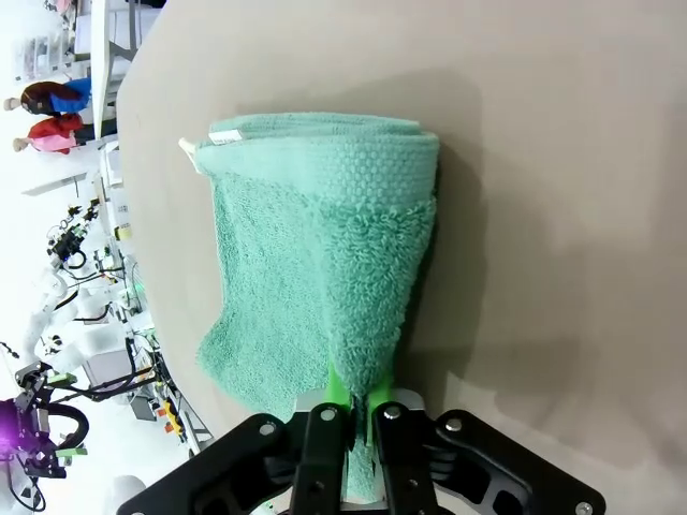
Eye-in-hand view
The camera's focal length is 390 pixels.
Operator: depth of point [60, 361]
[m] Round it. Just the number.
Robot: 1.39
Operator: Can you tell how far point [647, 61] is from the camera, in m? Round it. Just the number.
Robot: 0.07
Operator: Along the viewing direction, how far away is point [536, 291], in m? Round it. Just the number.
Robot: 0.11
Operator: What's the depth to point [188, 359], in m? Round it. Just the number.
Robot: 0.53
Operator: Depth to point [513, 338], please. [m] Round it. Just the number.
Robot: 0.12
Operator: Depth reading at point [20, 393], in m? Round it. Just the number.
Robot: 0.36
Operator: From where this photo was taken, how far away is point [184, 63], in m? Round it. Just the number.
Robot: 0.29
